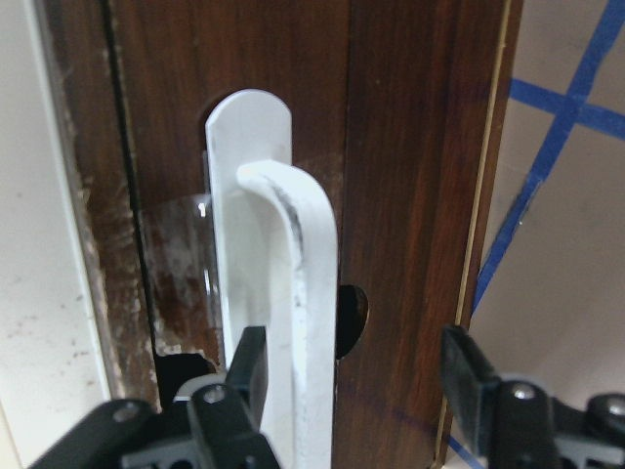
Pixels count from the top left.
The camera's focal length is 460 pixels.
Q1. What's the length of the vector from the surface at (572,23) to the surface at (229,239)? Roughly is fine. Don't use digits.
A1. eighteen centimetres

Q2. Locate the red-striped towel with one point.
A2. not in frame

